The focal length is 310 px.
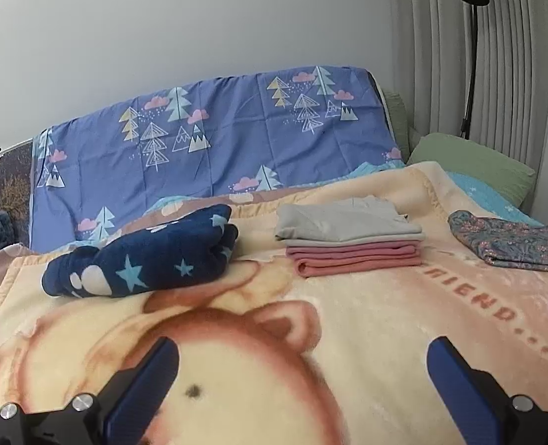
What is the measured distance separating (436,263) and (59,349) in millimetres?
575

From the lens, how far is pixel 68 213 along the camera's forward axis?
0.91 metres

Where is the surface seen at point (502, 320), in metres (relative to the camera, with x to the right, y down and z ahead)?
(0.270, 0.111, 0.275)

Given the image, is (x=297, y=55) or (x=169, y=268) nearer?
(x=169, y=268)

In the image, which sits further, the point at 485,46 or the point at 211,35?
the point at 211,35

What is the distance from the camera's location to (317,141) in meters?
1.13

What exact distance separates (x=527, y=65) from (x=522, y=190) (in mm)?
457

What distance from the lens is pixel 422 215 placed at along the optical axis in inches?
26.96

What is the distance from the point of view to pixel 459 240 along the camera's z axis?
1.742 feet

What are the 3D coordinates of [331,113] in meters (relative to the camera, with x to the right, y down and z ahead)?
(0.221, -0.439, 1.153)

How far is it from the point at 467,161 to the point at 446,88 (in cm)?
45.5

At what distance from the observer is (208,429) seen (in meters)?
0.23

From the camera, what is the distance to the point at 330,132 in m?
1.14

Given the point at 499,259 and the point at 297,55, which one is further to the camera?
the point at 297,55

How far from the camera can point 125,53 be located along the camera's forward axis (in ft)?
3.41

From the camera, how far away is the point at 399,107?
1.28 metres

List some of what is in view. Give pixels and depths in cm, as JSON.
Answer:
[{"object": "bear-print blanket", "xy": [351, 363], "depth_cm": 28.2}, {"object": "navy star-print garment", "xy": [142, 261], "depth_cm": 42.7}, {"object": "blue tree-print cover", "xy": [211, 155], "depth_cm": 106.6}]

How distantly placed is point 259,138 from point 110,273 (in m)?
0.81
